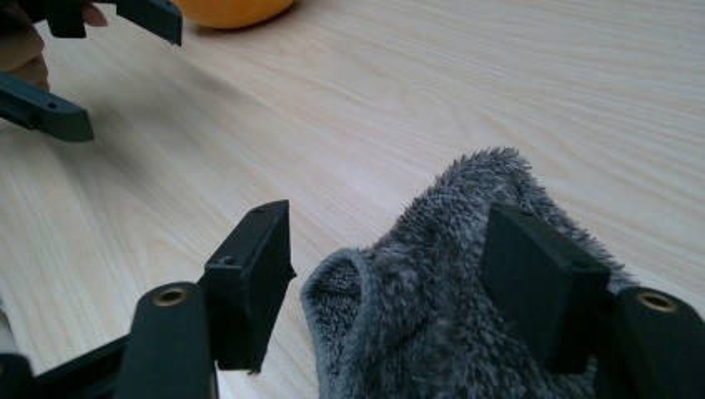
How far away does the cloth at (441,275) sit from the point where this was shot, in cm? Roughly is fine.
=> 13 centimeters
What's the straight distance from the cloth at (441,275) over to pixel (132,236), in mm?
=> 166 millimeters
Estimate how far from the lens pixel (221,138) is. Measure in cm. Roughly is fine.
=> 24 centimeters
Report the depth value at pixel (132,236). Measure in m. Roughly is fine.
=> 0.20 meters
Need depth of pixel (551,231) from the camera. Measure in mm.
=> 79 millimeters
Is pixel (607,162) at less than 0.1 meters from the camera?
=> Nope
